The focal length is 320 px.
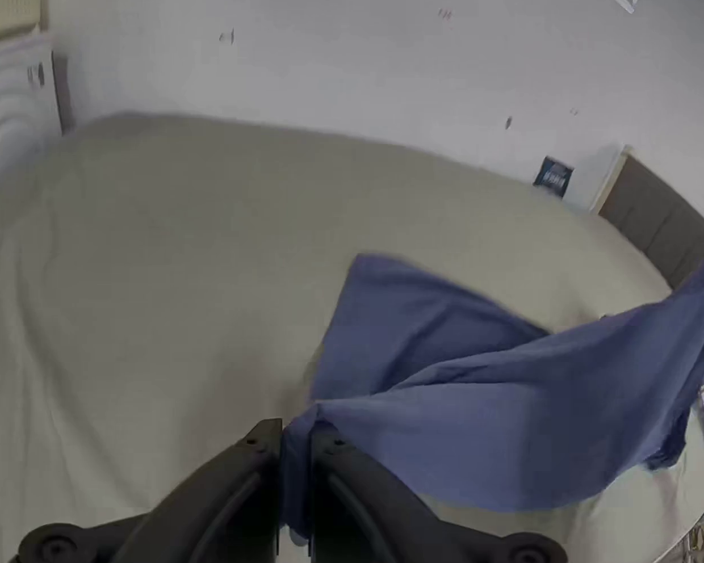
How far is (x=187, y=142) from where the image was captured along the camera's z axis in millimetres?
659

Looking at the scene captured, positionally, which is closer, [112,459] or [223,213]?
[112,459]

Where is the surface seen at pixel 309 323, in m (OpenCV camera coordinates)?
(-0.046, 0.046, 0.348)

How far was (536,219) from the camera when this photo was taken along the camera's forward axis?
2.625 ft

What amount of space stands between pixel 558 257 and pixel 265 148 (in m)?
0.73

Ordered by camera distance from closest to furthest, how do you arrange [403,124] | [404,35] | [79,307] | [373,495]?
[373,495]
[79,307]
[404,35]
[403,124]

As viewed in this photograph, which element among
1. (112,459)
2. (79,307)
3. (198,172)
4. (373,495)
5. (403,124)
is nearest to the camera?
(373,495)

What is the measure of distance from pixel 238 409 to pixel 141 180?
0.48 m

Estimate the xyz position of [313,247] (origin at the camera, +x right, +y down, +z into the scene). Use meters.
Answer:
(-0.053, -0.049, 0.451)

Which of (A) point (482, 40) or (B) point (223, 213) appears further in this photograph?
(A) point (482, 40)

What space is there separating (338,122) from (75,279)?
2.934 feet

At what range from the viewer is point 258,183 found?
56.1cm

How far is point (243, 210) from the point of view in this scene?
0.48 m

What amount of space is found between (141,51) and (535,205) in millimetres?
1330

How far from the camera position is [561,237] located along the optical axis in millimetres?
760

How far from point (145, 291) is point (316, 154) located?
0.56 m

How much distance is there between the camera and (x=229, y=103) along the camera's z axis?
877mm

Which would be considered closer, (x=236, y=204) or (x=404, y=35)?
(x=236, y=204)

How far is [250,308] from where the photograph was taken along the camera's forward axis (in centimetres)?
34.3

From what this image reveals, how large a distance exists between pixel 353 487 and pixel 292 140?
0.86m

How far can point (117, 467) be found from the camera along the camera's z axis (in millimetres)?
184

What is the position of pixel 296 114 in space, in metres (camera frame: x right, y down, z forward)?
(-0.162, -0.535, 0.933)

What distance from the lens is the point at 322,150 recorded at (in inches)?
30.67
